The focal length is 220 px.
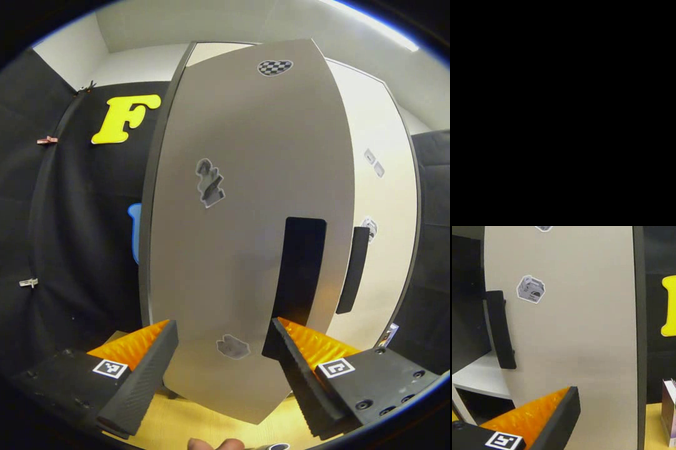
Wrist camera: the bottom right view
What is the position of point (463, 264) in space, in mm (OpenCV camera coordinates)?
(-331, -232, 590)

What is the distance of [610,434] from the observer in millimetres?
444

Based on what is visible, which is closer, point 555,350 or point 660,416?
point 555,350

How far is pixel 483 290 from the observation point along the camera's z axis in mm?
729

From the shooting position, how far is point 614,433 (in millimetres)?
441

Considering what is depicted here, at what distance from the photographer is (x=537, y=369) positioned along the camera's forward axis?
39.6 cm

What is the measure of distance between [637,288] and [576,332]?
129mm

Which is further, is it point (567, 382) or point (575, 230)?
point (567, 382)

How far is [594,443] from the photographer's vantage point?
1.521ft

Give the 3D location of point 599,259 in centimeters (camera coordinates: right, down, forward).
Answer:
(5.2, -13.7, 30.7)

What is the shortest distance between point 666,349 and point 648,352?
9.7 centimetres

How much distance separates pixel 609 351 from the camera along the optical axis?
0.360m

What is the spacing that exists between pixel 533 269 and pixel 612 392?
286 millimetres

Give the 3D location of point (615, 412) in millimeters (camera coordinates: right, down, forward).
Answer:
(94, 177, 412)

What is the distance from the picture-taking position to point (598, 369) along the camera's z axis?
0.377 metres

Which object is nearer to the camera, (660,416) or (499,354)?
(499,354)

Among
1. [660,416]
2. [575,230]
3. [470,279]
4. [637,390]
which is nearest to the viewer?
[575,230]

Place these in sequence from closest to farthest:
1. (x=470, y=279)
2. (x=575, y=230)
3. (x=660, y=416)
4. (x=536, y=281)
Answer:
(x=575, y=230) → (x=536, y=281) → (x=470, y=279) → (x=660, y=416)

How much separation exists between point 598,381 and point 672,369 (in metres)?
0.835

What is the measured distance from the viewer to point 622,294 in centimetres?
32.1

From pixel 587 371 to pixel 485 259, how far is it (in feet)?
0.937

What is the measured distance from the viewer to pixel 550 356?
0.381 metres

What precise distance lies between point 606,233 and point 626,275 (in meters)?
0.084
